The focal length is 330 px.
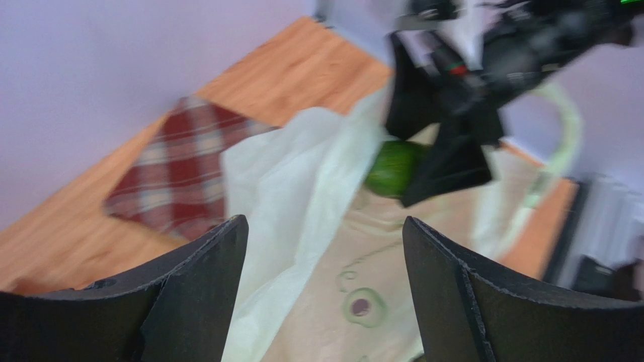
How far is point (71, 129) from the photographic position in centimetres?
47.7

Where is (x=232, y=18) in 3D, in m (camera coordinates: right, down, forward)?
(-0.177, -0.310, 0.608)

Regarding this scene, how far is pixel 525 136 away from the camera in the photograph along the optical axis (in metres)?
0.669

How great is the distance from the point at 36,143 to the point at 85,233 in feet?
0.468

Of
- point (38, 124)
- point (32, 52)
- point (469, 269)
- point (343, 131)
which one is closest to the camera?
point (469, 269)

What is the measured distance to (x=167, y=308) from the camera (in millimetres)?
76

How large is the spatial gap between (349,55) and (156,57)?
402mm

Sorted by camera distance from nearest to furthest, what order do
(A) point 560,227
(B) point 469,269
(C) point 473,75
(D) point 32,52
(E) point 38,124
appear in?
(B) point 469,269 < (C) point 473,75 < (D) point 32,52 < (E) point 38,124 < (A) point 560,227

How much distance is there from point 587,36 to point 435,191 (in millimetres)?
144

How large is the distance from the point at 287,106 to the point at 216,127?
0.151 metres

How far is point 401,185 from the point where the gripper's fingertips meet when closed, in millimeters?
144

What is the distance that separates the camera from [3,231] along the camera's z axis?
475 mm

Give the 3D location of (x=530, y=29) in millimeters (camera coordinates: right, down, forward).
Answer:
(136, -103, 216)

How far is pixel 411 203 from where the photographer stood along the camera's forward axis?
0.932ft

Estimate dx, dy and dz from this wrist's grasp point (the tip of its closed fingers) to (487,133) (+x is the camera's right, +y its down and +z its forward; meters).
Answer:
(0.109, -0.053, 0.069)

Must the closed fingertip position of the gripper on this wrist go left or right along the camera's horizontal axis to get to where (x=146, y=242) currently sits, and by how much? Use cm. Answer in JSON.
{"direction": "left", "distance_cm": 27.3}

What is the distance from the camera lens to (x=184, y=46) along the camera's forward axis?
556 millimetres

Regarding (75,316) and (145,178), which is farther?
(145,178)

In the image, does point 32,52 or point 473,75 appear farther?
point 32,52

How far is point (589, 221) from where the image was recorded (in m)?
0.611

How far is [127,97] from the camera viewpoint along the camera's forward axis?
52.2cm

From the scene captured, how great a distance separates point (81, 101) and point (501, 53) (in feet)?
1.744

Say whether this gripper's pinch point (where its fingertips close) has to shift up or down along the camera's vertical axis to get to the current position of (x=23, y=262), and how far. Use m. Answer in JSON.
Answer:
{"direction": "down", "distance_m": 0.092}

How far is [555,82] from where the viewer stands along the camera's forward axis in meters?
0.581

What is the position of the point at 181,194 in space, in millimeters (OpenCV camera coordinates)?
(-227, 16, 508)

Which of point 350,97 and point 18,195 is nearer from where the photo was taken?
point 18,195

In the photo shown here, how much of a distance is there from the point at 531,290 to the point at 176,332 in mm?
85
